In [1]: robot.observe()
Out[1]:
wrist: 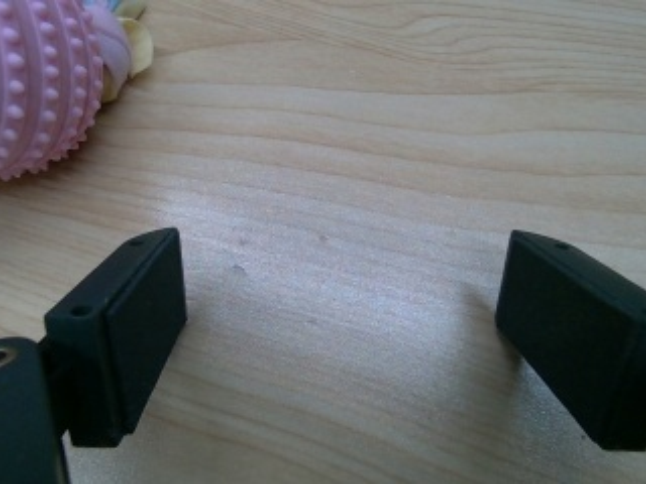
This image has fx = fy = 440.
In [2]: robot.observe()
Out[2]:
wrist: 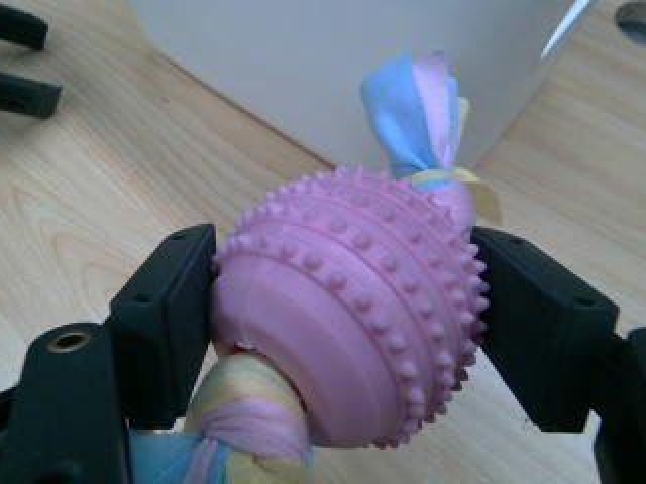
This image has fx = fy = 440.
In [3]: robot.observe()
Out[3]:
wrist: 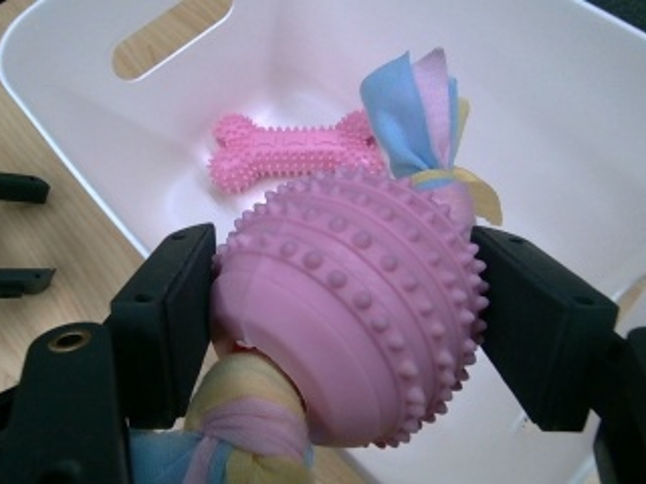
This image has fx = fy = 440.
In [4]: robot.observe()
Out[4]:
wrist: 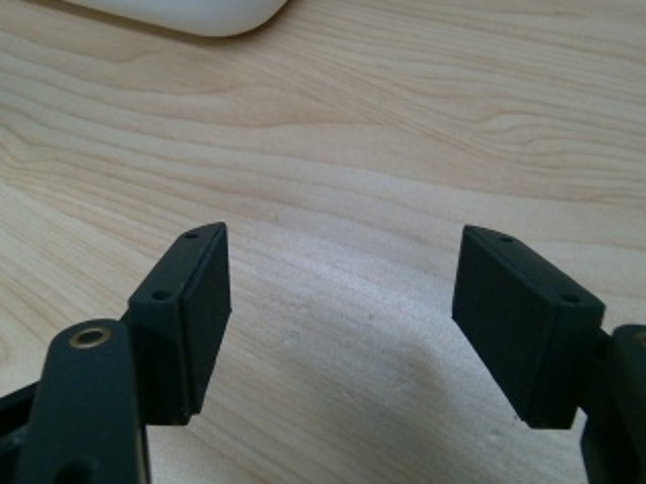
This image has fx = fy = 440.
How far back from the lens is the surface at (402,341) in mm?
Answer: around 125 millimeters
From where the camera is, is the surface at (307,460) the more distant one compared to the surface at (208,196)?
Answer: no
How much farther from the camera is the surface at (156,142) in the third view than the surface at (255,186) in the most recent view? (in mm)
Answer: 127 millimeters
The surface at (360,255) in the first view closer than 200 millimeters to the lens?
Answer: yes
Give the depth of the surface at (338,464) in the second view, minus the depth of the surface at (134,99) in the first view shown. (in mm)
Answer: 60 millimeters
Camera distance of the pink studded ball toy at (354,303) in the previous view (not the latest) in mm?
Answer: around 75 millimeters
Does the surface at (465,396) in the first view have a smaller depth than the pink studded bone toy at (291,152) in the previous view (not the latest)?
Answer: yes
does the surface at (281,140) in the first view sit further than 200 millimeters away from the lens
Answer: no
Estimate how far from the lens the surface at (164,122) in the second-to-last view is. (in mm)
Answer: around 276 millimeters
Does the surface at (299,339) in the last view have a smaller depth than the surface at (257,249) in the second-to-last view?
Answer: no
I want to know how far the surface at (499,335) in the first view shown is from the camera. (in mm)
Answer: around 101 millimeters
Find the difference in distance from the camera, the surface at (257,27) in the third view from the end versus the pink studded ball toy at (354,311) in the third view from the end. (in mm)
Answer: around 137 millimeters
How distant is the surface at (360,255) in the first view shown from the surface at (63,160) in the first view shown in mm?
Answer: around 87 millimeters
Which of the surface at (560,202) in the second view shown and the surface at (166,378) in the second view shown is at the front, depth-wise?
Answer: the surface at (166,378) in the second view shown
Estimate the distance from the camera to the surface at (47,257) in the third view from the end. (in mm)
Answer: around 240 millimeters
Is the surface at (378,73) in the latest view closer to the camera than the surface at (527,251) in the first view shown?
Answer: no
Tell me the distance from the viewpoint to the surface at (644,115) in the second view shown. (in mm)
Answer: around 277 millimeters
